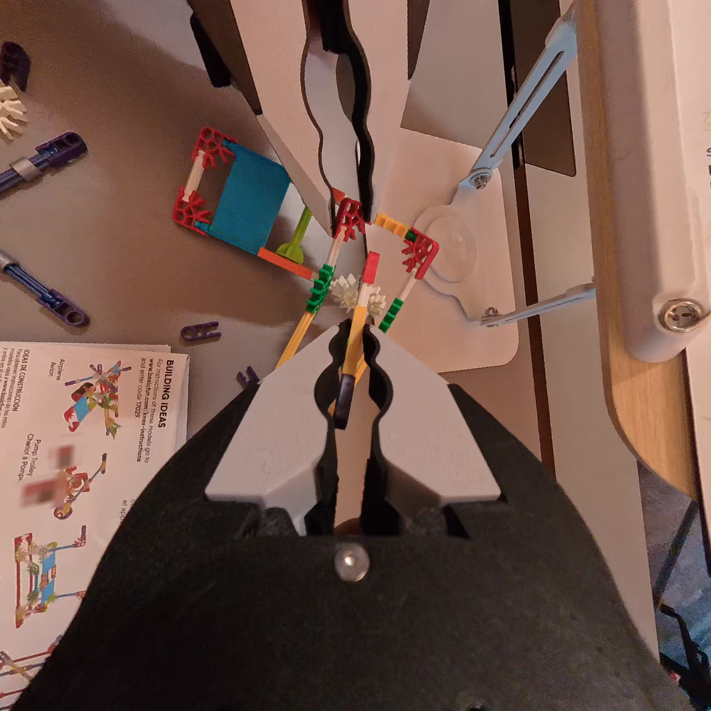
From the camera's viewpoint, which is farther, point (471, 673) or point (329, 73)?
point (329, 73)

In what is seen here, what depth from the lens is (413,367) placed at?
0.335 feet

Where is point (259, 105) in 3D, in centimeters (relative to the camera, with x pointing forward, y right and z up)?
(12.1, -3.9, 10.2)

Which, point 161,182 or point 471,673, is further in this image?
point 161,182

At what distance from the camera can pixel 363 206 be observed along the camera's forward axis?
0.171 meters

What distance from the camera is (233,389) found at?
208mm

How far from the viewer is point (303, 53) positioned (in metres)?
0.117

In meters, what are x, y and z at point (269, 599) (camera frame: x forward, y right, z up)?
(0.045, -0.013, -0.037)

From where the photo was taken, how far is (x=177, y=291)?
0.651 ft

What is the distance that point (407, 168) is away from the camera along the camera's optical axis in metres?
0.275

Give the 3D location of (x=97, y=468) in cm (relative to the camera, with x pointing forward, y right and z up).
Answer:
(16.2, -14.0, -6.1)

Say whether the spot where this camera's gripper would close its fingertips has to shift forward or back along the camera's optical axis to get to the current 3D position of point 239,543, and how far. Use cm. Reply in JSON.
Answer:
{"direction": "back", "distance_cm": 10.1}

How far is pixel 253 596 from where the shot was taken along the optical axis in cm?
4.5

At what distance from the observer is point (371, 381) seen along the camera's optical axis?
4.36 inches

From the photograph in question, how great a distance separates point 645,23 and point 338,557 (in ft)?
0.627

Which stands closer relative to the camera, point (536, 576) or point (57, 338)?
point (536, 576)

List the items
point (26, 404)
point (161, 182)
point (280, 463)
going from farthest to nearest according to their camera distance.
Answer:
1. point (161, 182)
2. point (26, 404)
3. point (280, 463)

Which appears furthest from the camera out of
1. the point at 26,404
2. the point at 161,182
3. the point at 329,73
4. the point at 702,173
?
the point at 329,73

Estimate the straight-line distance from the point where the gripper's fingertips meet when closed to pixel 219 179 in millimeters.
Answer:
160

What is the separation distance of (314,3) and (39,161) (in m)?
0.172

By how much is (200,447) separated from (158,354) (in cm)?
13.3

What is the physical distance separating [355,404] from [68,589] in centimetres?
18.9

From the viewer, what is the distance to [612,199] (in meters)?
0.124

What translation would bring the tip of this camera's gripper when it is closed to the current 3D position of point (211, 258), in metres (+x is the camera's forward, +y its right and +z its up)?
(0.056, -0.101, 0.053)

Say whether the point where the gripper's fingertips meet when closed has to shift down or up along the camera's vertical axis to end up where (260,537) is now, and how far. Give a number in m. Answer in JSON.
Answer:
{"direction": "down", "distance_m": 0.047}

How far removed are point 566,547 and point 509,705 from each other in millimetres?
28

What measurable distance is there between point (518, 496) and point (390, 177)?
0.278m
